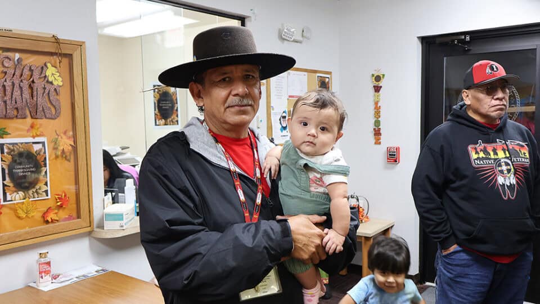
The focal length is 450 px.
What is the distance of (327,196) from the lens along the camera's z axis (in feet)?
4.75

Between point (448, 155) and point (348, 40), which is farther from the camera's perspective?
point (348, 40)

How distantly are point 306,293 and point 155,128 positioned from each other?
1970mm

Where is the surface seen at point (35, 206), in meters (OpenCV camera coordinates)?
(-1.20, 0.28, 2.29)

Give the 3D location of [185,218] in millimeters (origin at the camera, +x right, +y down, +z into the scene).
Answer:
(-224, 176, 1183)

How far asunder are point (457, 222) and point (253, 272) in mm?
1718

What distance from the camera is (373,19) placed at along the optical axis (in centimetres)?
427

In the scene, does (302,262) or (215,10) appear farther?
(215,10)

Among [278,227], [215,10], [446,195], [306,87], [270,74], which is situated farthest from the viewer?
[306,87]

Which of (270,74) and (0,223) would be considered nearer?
(270,74)

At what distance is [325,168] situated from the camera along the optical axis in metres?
1.41

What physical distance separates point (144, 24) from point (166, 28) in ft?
0.59

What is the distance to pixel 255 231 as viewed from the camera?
47.1 inches

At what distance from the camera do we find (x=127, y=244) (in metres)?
2.72

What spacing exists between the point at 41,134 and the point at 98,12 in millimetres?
821

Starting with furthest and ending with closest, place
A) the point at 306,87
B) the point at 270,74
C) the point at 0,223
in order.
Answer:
the point at 306,87
the point at 0,223
the point at 270,74

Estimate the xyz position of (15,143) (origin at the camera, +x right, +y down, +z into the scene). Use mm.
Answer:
(-1258, -43, 2209)

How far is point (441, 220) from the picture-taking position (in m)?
2.49

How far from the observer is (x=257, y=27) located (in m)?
3.59

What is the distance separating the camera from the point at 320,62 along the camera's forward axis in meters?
4.29

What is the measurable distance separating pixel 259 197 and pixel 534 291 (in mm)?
3217

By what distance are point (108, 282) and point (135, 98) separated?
1.25 m

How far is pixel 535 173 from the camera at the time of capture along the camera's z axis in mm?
2654
